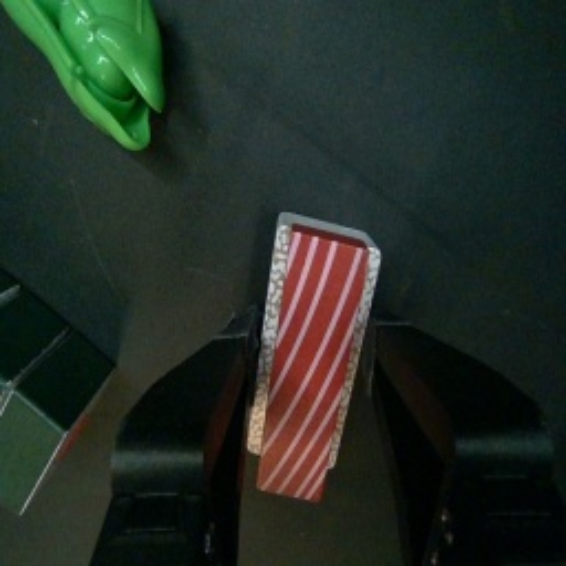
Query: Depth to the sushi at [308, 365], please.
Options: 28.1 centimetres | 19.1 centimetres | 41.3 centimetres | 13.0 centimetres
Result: 13.0 centimetres
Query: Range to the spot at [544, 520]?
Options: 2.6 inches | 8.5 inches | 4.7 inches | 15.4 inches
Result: 2.6 inches
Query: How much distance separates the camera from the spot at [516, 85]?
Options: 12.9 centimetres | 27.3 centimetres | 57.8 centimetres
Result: 12.9 centimetres
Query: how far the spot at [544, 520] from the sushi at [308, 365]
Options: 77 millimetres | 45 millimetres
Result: 77 millimetres
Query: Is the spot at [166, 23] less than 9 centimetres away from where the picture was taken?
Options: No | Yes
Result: No
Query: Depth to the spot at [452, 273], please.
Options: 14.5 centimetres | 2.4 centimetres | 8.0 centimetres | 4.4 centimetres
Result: 14.5 centimetres
